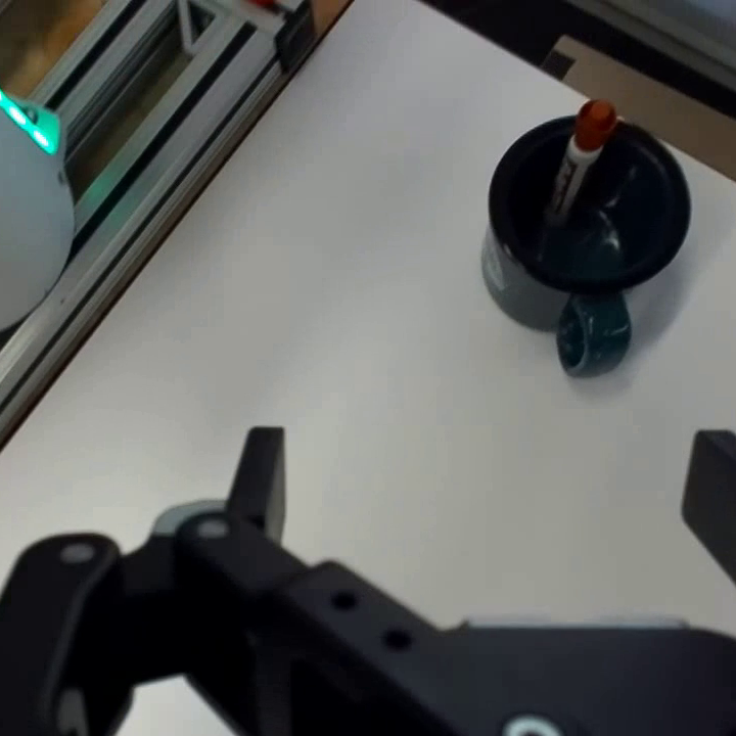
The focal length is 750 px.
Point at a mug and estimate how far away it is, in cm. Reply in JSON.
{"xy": [571, 284], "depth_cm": 38.7}
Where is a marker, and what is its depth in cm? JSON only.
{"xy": [595, 121], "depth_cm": 36.3}
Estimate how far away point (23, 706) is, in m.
0.080
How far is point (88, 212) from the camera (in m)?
0.476
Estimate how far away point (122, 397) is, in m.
0.490
